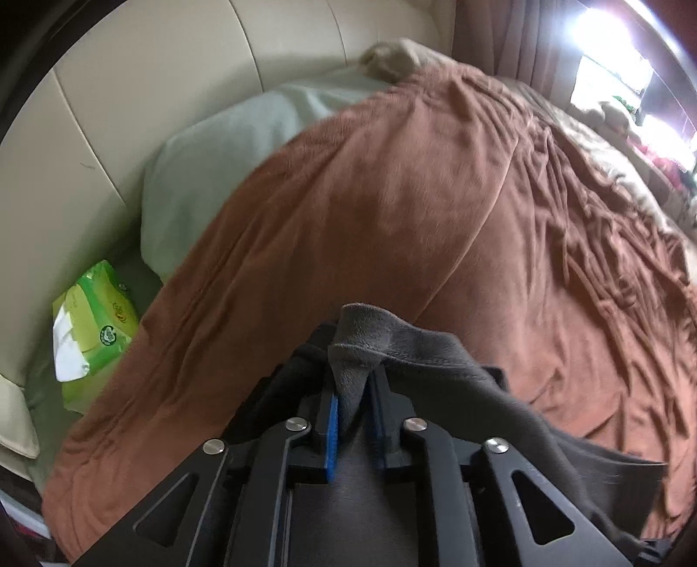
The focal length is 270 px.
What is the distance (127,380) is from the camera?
127 millimetres

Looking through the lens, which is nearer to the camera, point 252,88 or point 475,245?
point 475,245

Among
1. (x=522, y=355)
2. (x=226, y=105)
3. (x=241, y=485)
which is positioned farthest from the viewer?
(x=226, y=105)

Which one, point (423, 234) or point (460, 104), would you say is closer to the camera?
point (423, 234)

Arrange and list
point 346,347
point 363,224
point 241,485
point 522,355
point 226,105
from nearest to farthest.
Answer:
1. point 241,485
2. point 346,347
3. point 363,224
4. point 522,355
5. point 226,105

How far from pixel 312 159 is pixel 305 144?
0.017 meters

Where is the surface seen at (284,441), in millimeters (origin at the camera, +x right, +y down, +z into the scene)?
(-18, 38, 64)

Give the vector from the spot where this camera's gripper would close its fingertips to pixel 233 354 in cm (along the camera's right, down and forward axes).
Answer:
(-6.6, -0.5, 1.0)

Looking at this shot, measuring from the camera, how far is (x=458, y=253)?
0.132 m

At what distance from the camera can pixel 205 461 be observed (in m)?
0.053

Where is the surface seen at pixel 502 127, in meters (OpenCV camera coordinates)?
(0.153, -0.175, 0.196)

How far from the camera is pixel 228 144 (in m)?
0.157

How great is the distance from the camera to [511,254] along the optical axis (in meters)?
0.152

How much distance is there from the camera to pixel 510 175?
0.173 metres

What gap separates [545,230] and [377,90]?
0.665ft

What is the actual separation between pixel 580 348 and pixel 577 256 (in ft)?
0.375

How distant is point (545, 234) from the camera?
19.8 cm

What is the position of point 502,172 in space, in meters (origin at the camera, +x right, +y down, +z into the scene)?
(0.118, -0.101, 0.167)

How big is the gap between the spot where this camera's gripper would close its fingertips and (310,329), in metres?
0.029

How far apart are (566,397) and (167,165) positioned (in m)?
0.383

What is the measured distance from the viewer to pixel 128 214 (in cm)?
18.3

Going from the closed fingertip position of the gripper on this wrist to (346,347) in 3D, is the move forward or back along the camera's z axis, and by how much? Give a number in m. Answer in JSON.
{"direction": "back", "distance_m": 0.033}

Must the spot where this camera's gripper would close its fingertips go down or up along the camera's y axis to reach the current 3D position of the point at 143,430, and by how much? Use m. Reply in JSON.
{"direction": "down", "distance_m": 0.053}

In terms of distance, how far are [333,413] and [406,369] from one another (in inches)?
1.47

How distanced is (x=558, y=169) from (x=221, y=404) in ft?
1.448

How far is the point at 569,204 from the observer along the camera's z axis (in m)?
0.252

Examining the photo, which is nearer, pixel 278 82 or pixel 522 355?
pixel 522 355
